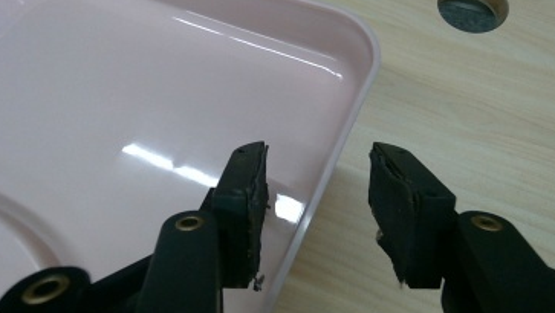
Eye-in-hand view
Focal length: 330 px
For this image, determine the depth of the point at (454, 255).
Approx. 69 mm.
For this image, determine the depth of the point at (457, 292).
Approx. 68 mm.
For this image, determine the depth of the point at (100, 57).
Approx. 229 mm.
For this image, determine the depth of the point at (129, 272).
Approx. 66 mm.
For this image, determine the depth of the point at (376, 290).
Approx. 190 mm.
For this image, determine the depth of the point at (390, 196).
Approx. 87 mm.
